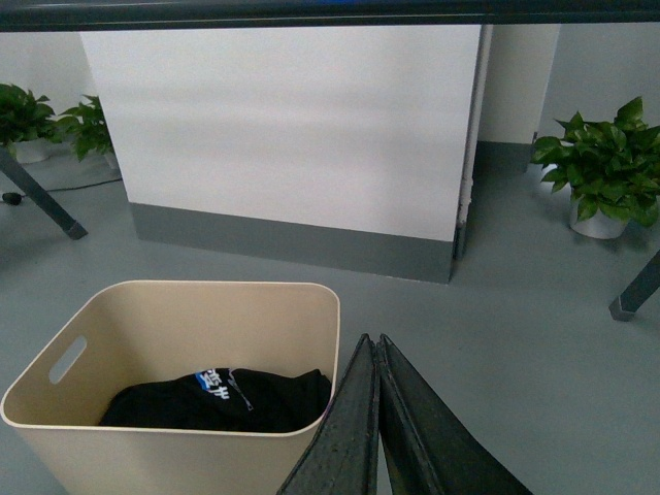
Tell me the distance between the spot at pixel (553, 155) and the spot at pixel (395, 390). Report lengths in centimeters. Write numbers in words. one hundred twenty-seven centimetres
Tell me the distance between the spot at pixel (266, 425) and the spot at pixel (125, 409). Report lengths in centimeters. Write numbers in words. twenty-one centimetres
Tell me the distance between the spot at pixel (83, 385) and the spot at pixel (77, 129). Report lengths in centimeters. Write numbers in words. one hundred twenty-seven centimetres
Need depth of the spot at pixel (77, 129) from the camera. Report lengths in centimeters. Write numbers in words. one hundred forty-eight centimetres
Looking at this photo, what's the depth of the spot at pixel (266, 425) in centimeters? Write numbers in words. fifty-eight centimetres
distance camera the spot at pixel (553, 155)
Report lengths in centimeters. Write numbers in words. one hundred fifteen centimetres
